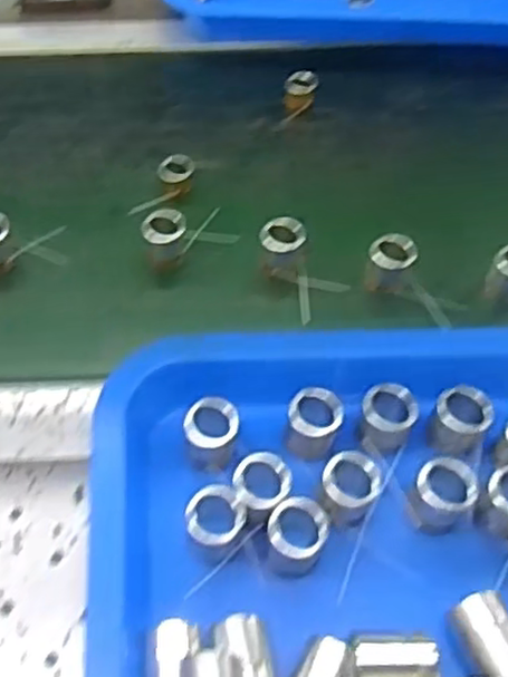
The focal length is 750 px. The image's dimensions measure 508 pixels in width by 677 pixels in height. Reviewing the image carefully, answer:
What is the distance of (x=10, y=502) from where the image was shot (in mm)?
343

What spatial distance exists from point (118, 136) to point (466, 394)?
0.287 meters

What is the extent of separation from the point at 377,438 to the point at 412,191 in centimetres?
18.9

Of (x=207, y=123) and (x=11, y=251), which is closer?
(x=11, y=251)

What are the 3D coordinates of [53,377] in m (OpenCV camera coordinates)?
(-0.105, 0.020, 0.386)

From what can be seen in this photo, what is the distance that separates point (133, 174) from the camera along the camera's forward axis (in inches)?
18.99

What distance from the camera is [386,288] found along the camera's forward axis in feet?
1.424

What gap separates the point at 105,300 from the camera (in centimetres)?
42.2

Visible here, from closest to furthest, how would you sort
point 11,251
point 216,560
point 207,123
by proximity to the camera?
point 216,560 < point 11,251 < point 207,123

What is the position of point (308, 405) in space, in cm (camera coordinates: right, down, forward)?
(2.4, 2.9, 35.3)

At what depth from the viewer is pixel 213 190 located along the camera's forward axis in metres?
0.466

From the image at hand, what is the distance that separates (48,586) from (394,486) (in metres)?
0.158

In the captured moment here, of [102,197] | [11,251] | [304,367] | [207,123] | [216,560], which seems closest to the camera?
[216,560]

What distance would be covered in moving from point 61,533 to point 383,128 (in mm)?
342

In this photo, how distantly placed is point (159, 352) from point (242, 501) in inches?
3.21

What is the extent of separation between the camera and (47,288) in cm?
41.9

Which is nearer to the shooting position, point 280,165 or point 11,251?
point 11,251

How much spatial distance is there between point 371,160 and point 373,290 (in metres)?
0.109

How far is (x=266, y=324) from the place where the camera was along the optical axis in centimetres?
41.9

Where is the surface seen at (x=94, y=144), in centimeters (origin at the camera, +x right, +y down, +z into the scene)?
(-11.1, -13.5, 49.7)

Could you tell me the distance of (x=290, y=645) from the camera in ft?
1.086

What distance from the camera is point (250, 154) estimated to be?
0.493m
